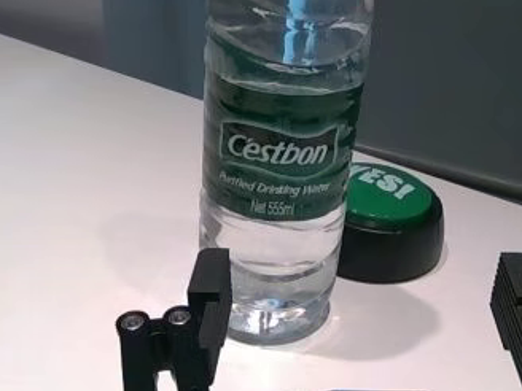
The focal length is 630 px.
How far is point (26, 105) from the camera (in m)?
0.460
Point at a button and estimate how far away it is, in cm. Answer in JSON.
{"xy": [389, 218], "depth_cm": 30.9}
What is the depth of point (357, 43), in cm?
21.1
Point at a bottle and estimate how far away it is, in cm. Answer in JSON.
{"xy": [287, 75], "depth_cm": 20.7}
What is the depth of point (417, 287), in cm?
31.8
